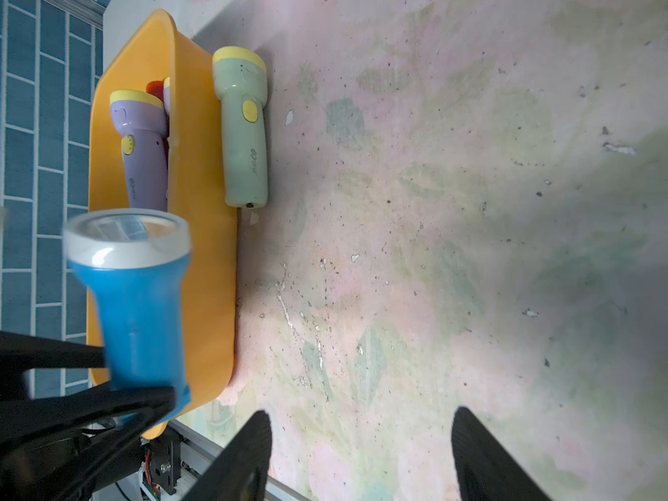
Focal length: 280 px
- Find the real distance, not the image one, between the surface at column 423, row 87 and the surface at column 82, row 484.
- Best guess: 27.1 cm.
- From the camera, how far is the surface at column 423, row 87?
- 17.9 cm from the camera.
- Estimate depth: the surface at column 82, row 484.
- The camera is 13.9 cm from the surface at column 82, row 484.
